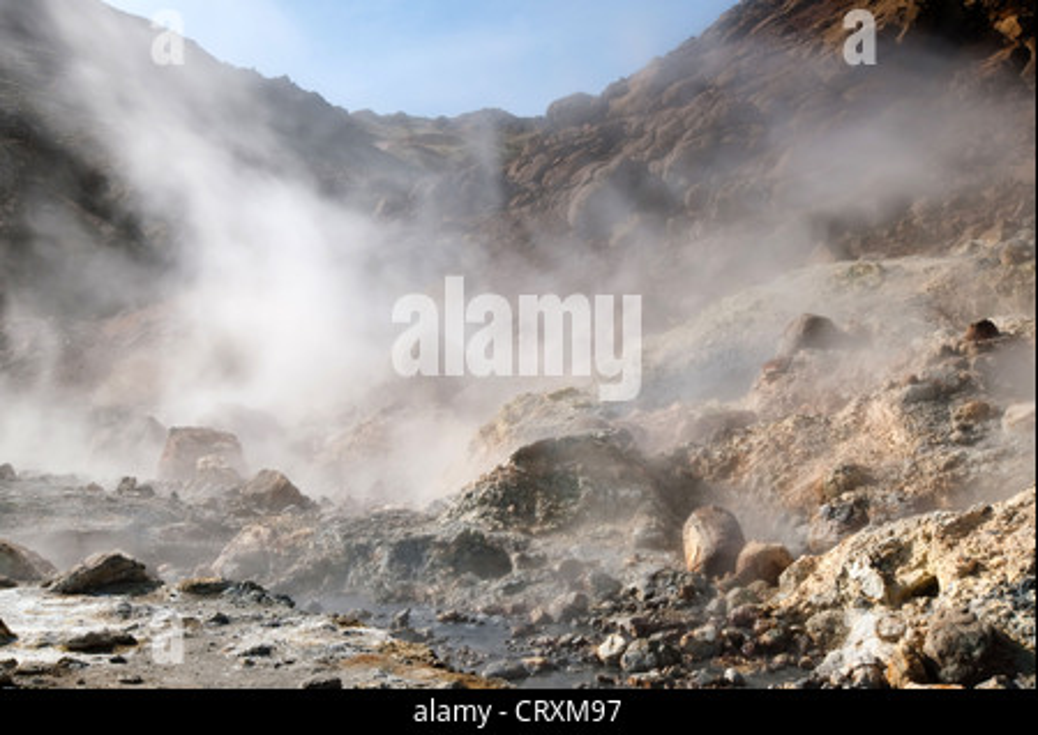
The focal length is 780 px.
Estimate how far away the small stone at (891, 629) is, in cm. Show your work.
Edges: (875, 628), (907, 628)
True size ≈ 31.2 cm
Apparent size = 907 − 875 = 32 px
Depth = focal length × true size ÷ apparent size = 780 × 31.2 ÷ 32 = 760.5 cm
